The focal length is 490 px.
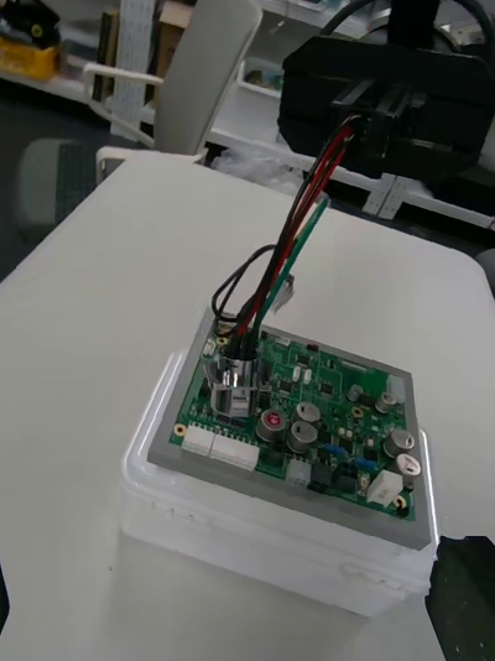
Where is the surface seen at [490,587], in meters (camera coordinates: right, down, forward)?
(0.045, 0.047, 0.089)

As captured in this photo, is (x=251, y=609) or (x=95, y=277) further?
(x=95, y=277)

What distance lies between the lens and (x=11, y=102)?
2.76m

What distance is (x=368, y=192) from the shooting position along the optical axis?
2.93 metres

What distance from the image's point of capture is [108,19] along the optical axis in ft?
7.57

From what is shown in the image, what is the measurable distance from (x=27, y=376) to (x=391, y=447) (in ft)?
1.25

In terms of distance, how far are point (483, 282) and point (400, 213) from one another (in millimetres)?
2153

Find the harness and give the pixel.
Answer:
(287, 246)

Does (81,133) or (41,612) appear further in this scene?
(81,133)

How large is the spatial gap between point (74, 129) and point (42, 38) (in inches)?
18.39

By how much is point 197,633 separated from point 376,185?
279.0 cm

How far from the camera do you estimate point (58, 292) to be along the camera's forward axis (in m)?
0.63

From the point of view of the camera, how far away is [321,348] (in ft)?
1.43

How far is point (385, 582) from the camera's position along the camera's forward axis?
352 millimetres

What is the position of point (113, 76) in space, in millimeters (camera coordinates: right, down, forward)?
(-399, -758, 1431)

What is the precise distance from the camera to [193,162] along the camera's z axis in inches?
43.53

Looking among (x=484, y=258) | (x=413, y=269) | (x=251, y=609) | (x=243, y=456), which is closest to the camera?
(x=243, y=456)

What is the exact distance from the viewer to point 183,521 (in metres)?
0.36
